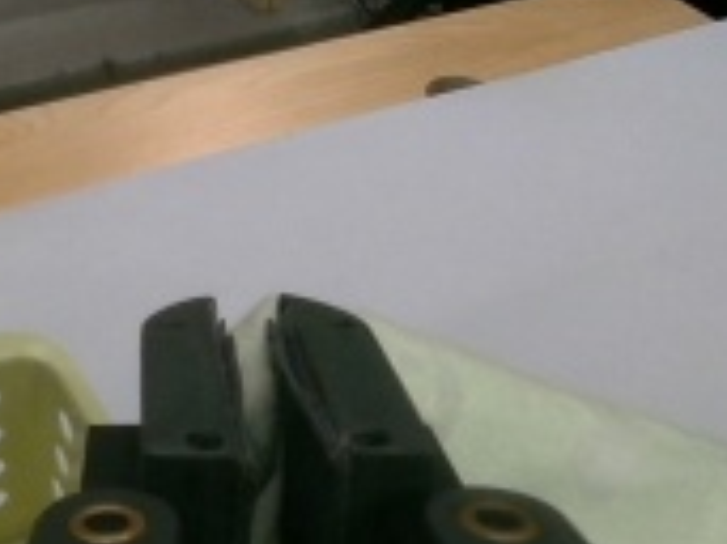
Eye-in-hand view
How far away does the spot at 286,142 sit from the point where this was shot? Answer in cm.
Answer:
~47.4 cm.
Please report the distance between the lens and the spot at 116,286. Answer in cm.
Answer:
~37.2 cm.
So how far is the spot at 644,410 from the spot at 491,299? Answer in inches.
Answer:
~3.0 in.
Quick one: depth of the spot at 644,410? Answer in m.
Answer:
~0.397 m.
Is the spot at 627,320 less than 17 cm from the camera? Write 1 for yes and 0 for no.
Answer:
0
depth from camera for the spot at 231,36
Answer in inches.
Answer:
~68.5 in.
